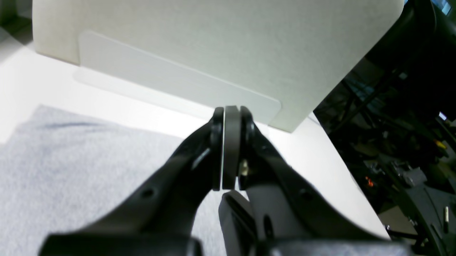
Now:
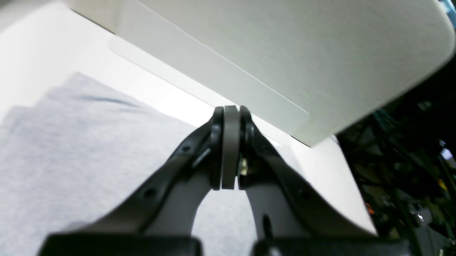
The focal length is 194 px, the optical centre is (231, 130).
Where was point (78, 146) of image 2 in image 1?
[45, 170]
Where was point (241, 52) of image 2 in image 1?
[193, 54]
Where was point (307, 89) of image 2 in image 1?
[265, 75]
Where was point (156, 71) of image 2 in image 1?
[120, 89]
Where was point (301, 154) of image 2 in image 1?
[281, 140]
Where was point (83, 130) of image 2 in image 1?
[49, 155]
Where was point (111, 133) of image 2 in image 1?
[78, 153]
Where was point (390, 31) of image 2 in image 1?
out of view
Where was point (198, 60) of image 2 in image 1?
[157, 71]
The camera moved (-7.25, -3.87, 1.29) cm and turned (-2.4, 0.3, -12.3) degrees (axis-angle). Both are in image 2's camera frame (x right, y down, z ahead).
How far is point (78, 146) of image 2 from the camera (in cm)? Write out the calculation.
In image 1: (45, 170)
Lens distortion: small
With the camera's turn undone = (45, 170) rotated by (2.4, -0.3, 12.3) degrees = (40, 121)
Disparity in x = 40 − 78 = -38 px
Pixels from centre = 40 − 231 = -191 px
Depth = (focal length × move right − pixels from centre × move ahead) ÷ disparity = (194 × (-7.25) − (-191) × 1.29) ÷ (-38) = (-1406.5 − (-246.39)) ÷ (-38) = -1160.11 ÷ (-38) = 30.5 cm
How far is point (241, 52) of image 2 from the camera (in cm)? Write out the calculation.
In image 1: (193, 54)
Lens distortion: small
With the camera's turn undone = (193, 54) rotated by (2.4, -0.3, 12.3) degrees = (210, 38)
Disparity in x = 210 − 241 = -31 px
Pixels from centre = 210 − 231 = -21 px
Depth = (focal length × move right − pixels from centre × move ahead) ÷ disparity = (194 × (-7.25) − (-21) × 1.29) ÷ (-31) = (-1406.5 − (-27.09)) ÷ (-31) = -1379.41 ÷ (-31) = 44.5 cm
